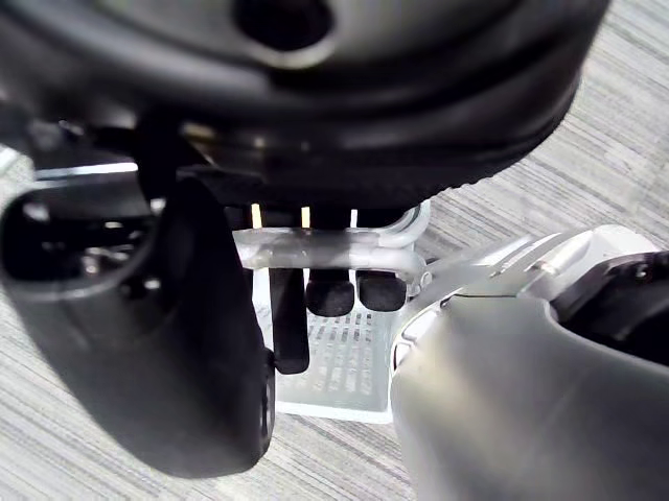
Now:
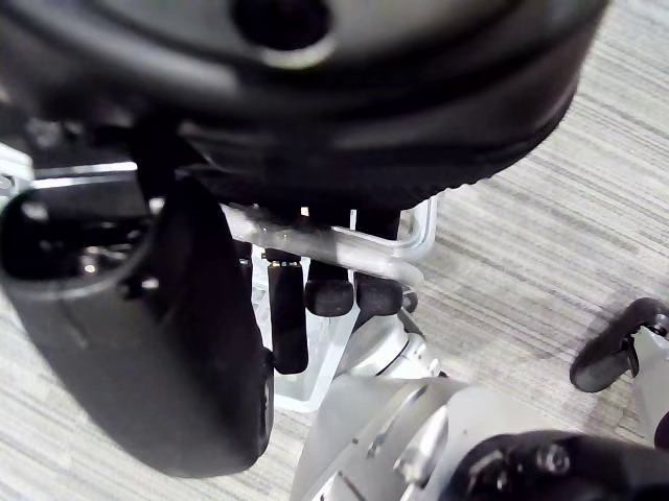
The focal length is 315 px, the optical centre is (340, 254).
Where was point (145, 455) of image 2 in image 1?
on the gripper
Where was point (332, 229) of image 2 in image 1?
moved
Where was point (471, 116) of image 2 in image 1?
on the gripper
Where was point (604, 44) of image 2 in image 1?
hidden
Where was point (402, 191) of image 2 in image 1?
on the gripper
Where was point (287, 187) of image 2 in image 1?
on the gripper
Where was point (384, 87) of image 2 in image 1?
on the gripper
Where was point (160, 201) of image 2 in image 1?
on the gripper
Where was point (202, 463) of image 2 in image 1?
on the gripper
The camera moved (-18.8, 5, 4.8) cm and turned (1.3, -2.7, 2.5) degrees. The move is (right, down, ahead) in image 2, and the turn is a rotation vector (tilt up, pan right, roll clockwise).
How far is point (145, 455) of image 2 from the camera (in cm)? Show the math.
Match in image 1: it moves with the camera, so can't triangulate
Depth by eye ≈ 7.2 cm
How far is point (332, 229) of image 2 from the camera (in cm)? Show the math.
Match in image 1: it moved, so can't triangulate
Depth by eye ≈ 9.7 cm
